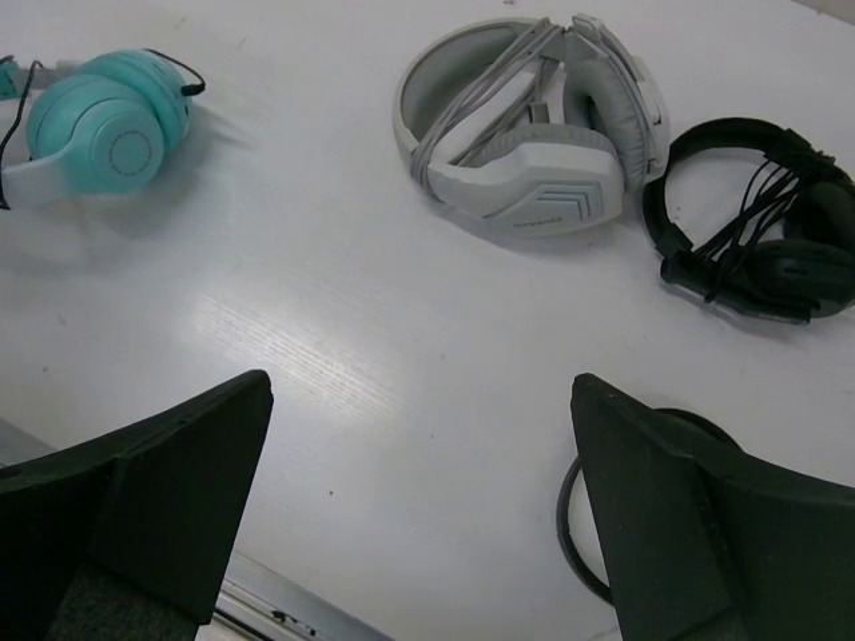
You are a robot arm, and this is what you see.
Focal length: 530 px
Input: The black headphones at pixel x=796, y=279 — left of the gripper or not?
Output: no
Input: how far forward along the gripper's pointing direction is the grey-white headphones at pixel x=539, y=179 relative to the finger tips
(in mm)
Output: around 230 millimeters
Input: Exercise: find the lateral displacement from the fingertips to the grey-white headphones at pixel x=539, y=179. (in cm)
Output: right: 7.4 centimeters
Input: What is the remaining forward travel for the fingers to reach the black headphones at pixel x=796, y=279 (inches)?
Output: around 7.3 inches
